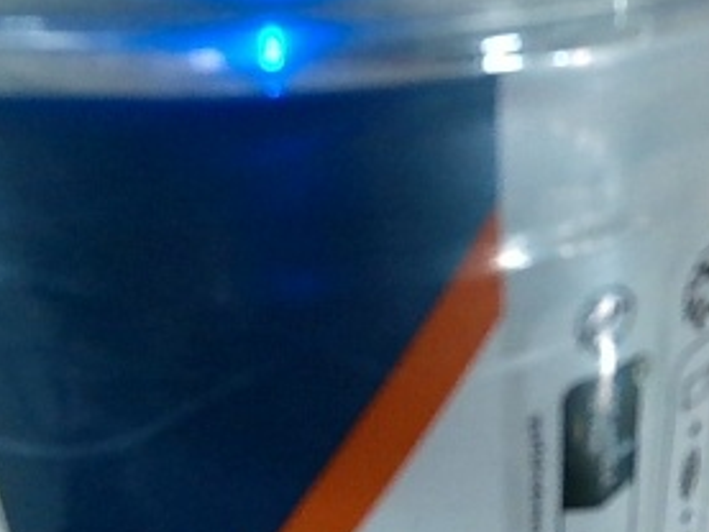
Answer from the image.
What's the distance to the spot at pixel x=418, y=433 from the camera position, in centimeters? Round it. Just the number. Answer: 8
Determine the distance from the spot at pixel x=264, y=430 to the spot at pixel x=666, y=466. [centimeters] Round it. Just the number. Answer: 4
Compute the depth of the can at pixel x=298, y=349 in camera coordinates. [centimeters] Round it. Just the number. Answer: 8
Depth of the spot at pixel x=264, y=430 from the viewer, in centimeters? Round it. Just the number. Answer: 8
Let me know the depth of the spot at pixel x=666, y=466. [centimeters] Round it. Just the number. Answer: 9
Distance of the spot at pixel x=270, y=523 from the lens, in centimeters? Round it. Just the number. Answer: 8
